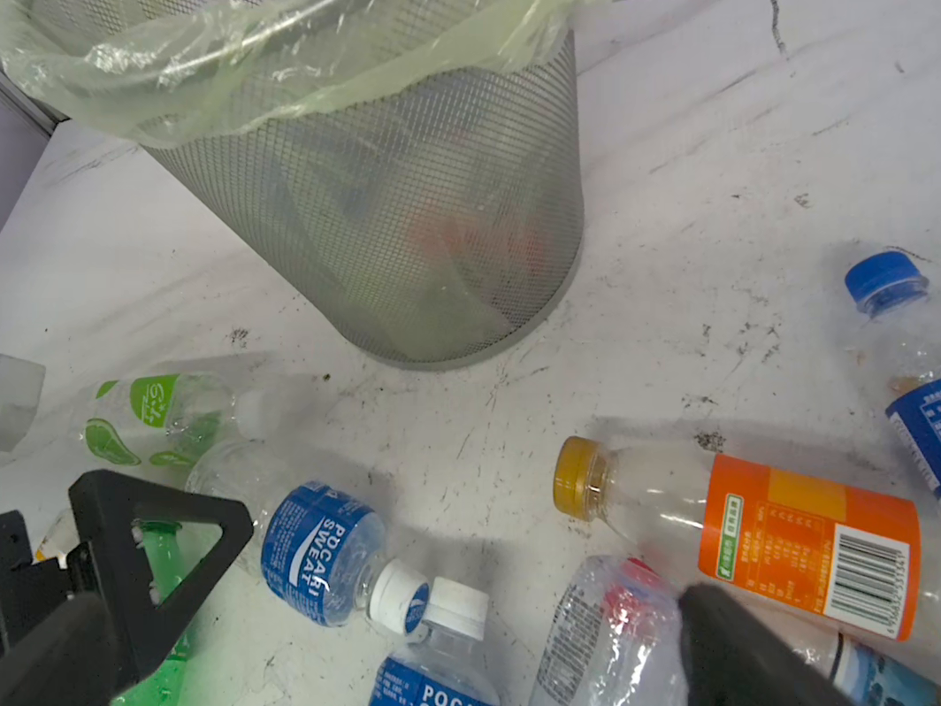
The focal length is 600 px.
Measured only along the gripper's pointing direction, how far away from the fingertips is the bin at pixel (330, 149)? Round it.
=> Roughly 16 cm.
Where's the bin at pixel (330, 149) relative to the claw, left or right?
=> Left, I think.
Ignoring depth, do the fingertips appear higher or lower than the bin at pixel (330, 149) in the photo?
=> In the photo, the fingertips appear lower than the bin at pixel (330, 149).
